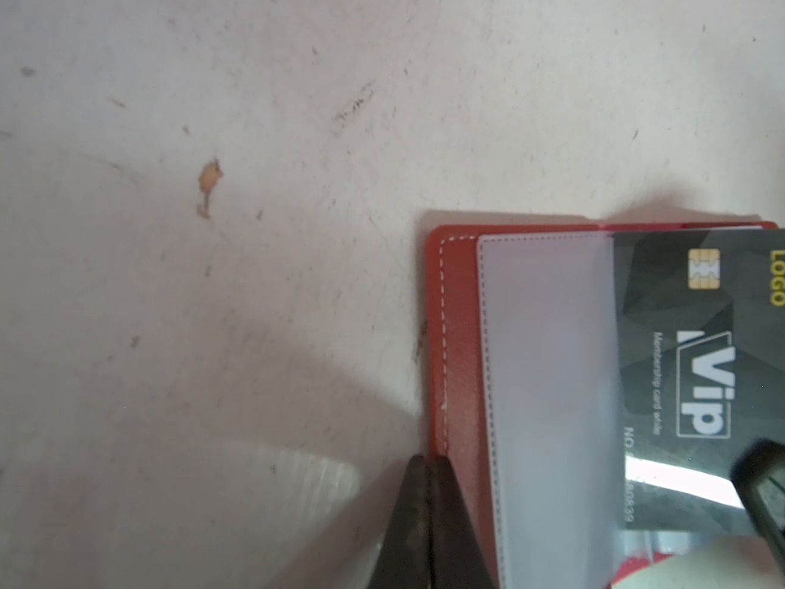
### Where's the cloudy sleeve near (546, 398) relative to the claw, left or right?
Right

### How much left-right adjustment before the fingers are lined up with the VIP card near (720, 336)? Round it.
9 centimeters to the right

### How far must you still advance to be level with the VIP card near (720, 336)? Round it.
3 centimeters

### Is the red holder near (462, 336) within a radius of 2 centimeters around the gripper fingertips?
No

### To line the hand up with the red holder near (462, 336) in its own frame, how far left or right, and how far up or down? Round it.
1 centimeter to the right, 3 centimeters up

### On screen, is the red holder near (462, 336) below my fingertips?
No

